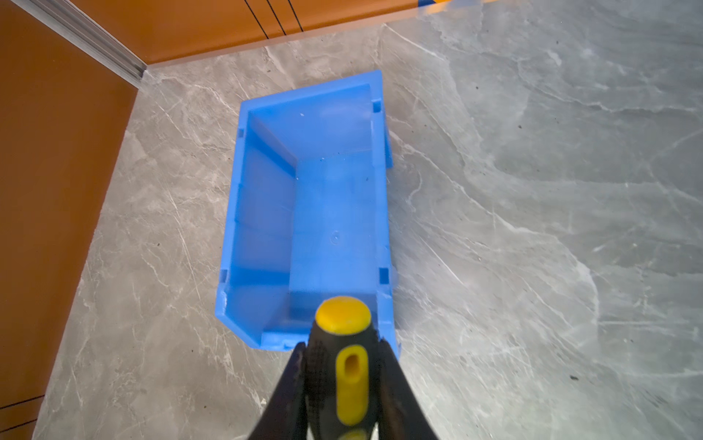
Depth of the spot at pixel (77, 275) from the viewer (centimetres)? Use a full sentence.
From the lens, the spot at pixel (77, 275) is about 47.3 cm away.
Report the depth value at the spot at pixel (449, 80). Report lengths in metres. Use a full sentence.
Seen from the camera, the spot at pixel (449, 80) lies at a depth of 0.325 m.
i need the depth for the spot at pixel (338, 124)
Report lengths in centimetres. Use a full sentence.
The camera sees the spot at pixel (338, 124) at a depth of 28.2 cm.
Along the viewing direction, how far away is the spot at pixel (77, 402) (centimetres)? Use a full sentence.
In this image, the depth of the spot at pixel (77, 402) is roughly 37.3 cm.
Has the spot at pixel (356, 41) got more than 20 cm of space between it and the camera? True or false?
true
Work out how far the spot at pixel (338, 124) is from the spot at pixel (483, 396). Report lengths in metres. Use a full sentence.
The segment joining the spot at pixel (338, 124) and the spot at pixel (483, 396) has a length of 0.299 m.
